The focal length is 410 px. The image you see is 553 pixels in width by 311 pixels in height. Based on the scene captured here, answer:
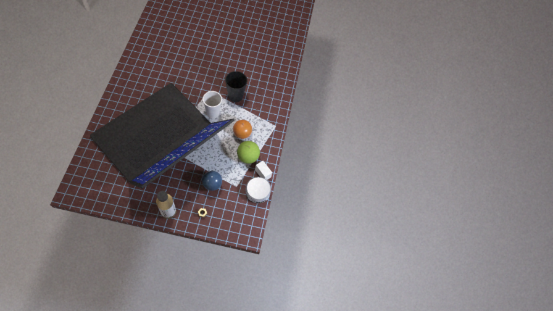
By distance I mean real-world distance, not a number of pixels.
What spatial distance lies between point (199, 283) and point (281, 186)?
0.67 metres

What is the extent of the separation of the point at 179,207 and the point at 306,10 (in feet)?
3.38

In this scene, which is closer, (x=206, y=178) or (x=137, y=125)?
(x=206, y=178)

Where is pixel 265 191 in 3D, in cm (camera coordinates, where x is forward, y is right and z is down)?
(136.9, -3.6, 12.1)

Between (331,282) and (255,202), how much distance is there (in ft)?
3.09

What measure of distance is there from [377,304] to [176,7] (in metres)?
1.70

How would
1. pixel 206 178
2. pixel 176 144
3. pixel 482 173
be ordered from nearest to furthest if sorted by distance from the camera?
pixel 206 178 → pixel 176 144 → pixel 482 173

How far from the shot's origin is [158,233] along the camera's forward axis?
2102 mm

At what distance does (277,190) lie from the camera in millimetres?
2279

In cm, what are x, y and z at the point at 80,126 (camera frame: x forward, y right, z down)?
(231.4, -110.8, -16.2)

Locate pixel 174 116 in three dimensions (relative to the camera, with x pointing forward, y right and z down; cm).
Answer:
(147.9, -36.9, -14.2)

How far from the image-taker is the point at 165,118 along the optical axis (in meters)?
1.47

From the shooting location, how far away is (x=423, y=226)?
2285 mm

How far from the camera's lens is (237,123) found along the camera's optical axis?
1442 millimetres

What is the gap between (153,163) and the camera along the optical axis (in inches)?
54.77

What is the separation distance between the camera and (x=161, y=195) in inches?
47.30

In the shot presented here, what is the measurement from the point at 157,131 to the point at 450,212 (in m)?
1.72

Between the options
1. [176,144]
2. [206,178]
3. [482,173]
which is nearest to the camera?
[206,178]

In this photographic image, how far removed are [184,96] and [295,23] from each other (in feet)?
1.97

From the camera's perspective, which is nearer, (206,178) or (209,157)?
(206,178)

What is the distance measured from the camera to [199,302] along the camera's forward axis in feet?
6.50

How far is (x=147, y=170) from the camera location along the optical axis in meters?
1.36
